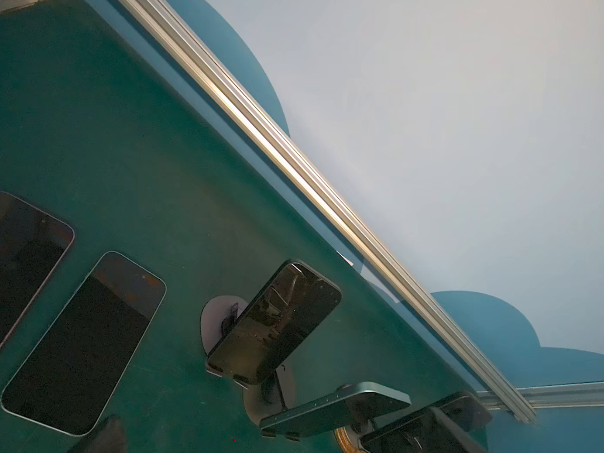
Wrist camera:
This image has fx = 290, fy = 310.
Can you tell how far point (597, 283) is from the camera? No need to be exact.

52 cm

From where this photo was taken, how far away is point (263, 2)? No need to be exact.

37 cm

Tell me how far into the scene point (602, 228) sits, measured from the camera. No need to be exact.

46 cm

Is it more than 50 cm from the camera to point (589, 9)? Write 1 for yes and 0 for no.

0

